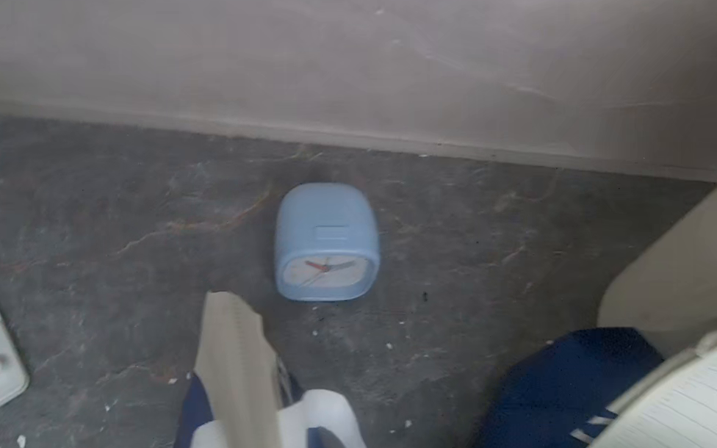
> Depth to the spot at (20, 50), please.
Around 518 mm.
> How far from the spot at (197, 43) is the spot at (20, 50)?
That's roughly 199 mm.
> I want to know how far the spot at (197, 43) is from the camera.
Roughly 521 mm.
